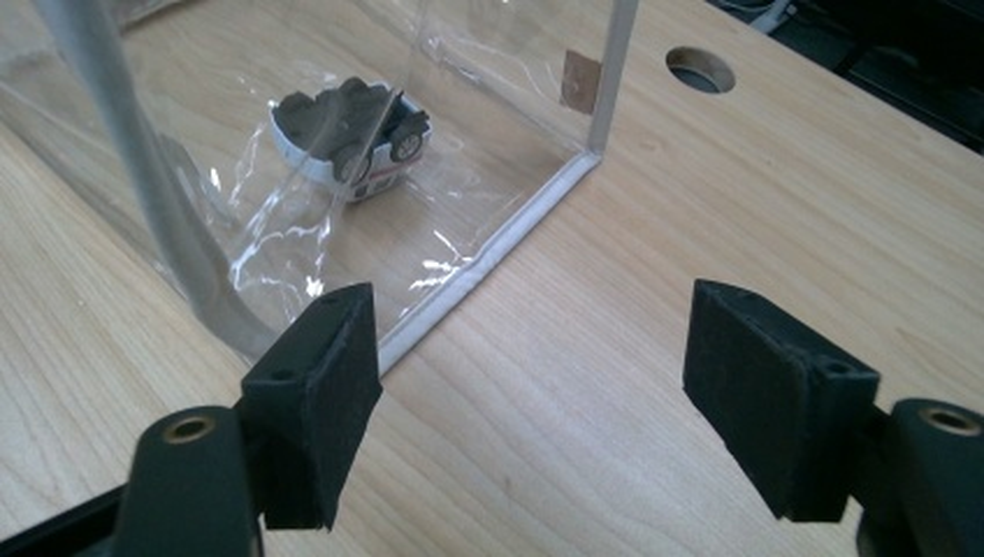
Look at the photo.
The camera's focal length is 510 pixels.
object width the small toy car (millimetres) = 49
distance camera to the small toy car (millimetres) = 197
